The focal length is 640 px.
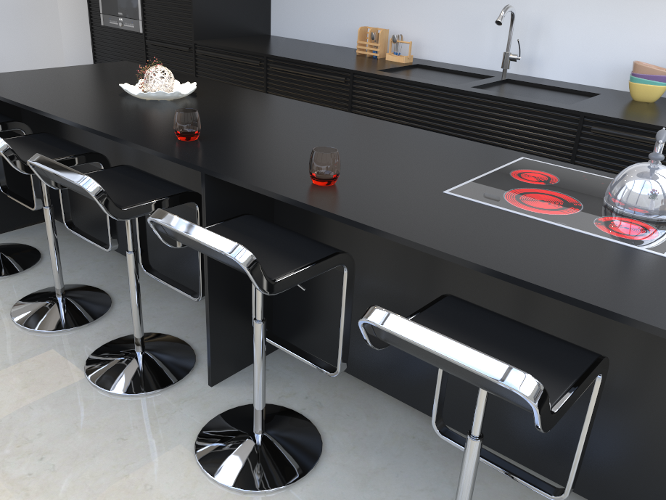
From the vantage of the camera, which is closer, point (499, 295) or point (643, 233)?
point (643, 233)

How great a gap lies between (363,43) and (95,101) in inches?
88.4

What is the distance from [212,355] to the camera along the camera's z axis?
7.74 feet

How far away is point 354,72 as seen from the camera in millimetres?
3971

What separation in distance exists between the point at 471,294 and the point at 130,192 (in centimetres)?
115

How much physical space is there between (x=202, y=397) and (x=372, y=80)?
2333mm

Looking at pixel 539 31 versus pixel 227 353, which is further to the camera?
pixel 539 31

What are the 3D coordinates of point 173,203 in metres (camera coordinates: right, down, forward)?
(-0.53, -0.15, 2.14)

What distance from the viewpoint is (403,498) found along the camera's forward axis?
1.96 m

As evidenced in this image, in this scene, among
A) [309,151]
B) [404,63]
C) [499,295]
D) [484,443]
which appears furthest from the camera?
[404,63]

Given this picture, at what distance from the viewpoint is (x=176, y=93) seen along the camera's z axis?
9.50 ft

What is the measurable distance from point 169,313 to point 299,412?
0.89 meters

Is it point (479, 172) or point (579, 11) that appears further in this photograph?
point (579, 11)

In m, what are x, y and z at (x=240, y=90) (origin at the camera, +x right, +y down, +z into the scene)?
(-0.46, -0.80, 3.21)

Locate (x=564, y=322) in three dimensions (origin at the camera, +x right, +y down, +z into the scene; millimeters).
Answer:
(631, 198, 1763)

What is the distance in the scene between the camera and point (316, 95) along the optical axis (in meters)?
4.23

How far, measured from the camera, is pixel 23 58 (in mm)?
6032

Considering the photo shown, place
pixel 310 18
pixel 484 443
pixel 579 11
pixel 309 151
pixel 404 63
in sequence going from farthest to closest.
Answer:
1. pixel 310 18
2. pixel 404 63
3. pixel 579 11
4. pixel 309 151
5. pixel 484 443

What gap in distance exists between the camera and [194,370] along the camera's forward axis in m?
2.50

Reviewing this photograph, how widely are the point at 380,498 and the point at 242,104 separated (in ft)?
5.89

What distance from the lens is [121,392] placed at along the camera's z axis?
2328mm

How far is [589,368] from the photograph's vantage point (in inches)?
52.7

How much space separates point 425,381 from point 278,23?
13.1ft
